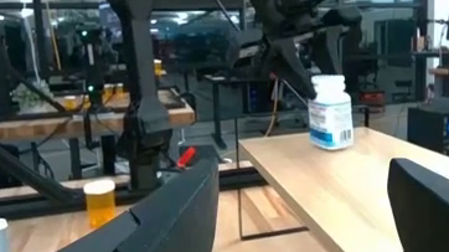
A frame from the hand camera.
**Question:** How much jaw opening does the white bottle at 331,106 require?
**Answer:** 50mm

**Question:** Please, the length of the white bottle at 331,106?
**Answer:** 85mm

**Question:** So how far away from us is the white bottle at 331,106 in this picture?
**Answer:** 468mm

